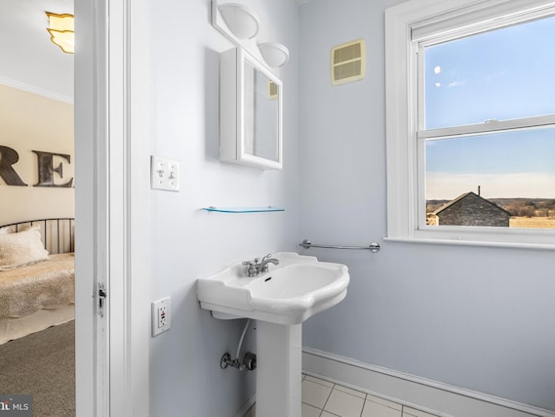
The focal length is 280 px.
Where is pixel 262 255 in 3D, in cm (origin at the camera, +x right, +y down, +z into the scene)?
(-8, 27, 162)

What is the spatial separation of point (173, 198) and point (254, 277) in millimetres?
539

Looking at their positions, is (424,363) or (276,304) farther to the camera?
(424,363)

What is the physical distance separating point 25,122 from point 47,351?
2.59 metres

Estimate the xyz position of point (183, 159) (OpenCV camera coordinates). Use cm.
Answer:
(-36, -19, 111)

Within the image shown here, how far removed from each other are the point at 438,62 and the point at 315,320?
69.3 inches

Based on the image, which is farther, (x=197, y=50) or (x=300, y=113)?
(x=300, y=113)

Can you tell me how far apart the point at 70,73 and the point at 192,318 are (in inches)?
136

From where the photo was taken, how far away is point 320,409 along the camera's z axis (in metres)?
1.56

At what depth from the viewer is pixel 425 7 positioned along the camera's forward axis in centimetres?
157

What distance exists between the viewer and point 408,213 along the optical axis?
65.1 inches

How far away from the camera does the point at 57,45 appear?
97.8 inches

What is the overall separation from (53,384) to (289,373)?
1.68 m

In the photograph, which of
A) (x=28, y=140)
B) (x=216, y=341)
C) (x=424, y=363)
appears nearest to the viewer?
(x=216, y=341)

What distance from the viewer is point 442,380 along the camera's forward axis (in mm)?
1548

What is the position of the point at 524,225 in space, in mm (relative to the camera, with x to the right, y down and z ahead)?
(1270, 86, 1468)

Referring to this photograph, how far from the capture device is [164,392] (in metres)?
1.03

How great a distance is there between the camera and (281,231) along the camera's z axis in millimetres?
1792

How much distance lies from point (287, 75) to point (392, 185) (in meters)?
0.96

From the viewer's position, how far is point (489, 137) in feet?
5.03

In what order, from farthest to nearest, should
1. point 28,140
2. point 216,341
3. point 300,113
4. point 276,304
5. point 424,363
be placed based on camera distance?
point 28,140, point 300,113, point 424,363, point 216,341, point 276,304

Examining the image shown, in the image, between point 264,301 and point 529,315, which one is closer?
point 264,301

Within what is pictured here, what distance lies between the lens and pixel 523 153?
1.47 metres
